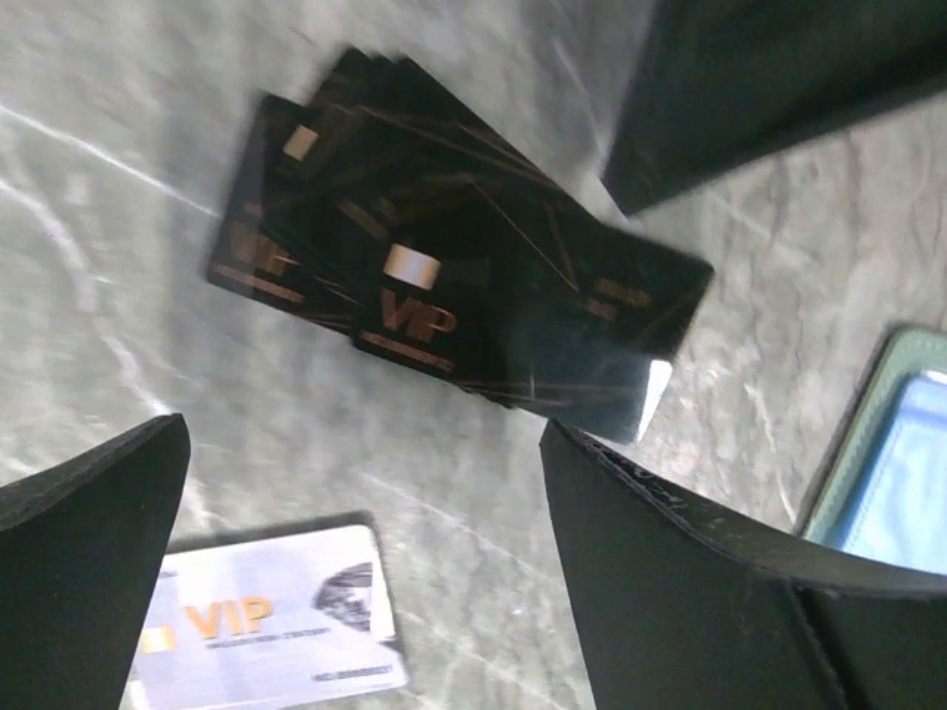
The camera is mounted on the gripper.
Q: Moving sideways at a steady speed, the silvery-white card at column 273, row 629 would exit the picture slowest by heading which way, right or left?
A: Right
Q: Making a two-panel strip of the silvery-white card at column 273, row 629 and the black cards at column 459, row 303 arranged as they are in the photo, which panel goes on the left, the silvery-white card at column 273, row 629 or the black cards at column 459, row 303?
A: The silvery-white card
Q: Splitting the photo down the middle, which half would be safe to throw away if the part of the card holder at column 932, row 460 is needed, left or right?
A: Left
